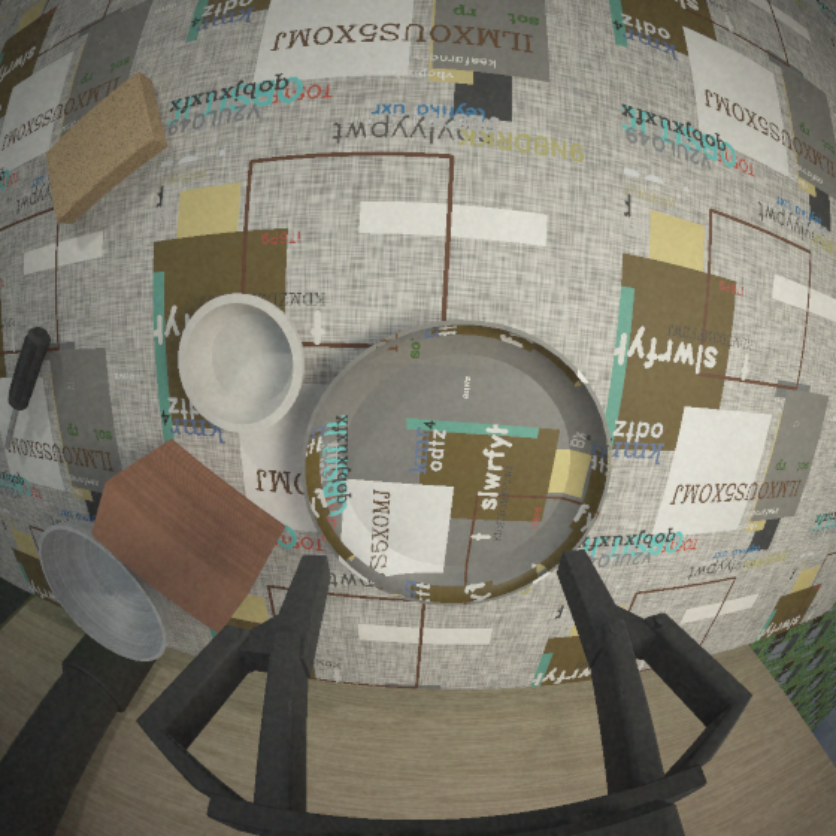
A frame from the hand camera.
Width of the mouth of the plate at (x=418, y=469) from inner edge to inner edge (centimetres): 15.0
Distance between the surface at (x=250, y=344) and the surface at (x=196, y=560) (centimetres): 10.6
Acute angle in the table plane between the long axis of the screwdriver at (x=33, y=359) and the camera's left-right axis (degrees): 46
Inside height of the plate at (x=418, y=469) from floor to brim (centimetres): 1.6
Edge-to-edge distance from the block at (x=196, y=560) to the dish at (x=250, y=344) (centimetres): 4.0
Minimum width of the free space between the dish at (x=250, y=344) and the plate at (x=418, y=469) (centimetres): 1.0
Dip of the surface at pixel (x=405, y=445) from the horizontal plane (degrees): 0
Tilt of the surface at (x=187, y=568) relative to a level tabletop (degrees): 0
